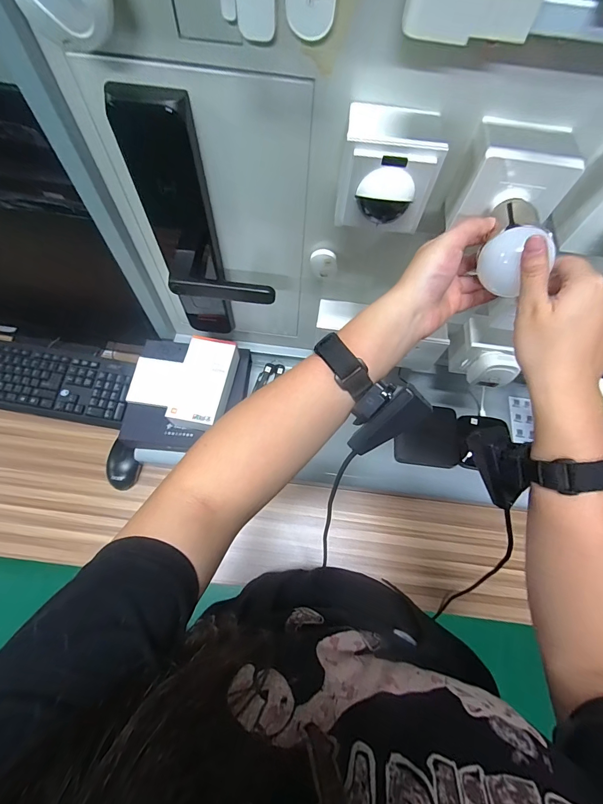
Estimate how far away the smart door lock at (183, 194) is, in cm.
47.0
